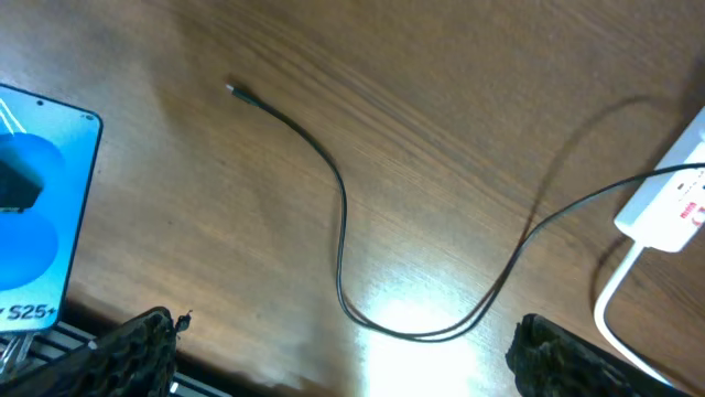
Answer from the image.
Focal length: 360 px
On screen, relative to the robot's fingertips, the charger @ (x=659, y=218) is higher.
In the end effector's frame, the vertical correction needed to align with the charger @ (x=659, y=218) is 8.9 centimetres down.
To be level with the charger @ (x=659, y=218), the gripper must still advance 23.2 centimetres.
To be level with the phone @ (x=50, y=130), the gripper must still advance 16.7 centimetres.
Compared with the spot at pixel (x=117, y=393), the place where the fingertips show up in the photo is higher.
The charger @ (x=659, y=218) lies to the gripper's right.
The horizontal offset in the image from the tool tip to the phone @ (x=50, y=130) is 20.7 centimetres left.
